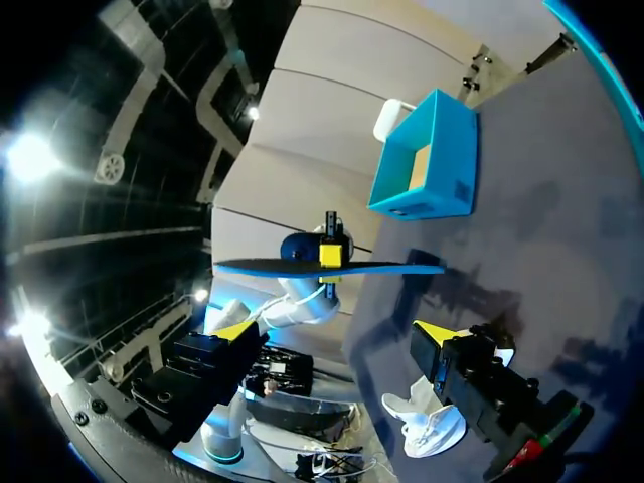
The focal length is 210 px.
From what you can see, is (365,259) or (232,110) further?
(232,110)

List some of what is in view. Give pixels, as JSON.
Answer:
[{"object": "insole", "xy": [322, 266]}]

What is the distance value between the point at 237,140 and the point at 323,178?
14.643ft

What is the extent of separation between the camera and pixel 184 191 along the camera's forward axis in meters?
3.830

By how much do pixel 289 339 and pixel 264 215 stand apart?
122.4 centimetres

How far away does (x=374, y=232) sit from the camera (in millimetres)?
1821

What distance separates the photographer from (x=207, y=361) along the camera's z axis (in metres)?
0.064

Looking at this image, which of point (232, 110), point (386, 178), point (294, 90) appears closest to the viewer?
point (386, 178)

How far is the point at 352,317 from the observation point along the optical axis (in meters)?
0.987

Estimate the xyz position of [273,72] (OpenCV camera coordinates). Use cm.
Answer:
(-59.7, -166.1, 143.6)

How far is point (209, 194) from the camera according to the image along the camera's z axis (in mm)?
4795

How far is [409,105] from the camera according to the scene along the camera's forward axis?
150.4 cm

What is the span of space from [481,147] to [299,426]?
10.954 ft

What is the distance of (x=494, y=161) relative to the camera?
13.36 inches

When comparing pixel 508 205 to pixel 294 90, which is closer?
pixel 508 205

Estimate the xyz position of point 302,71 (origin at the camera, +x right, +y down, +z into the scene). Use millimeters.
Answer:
(-314, -1643, 1456)

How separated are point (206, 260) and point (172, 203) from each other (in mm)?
2159

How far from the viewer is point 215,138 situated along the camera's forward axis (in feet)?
13.794
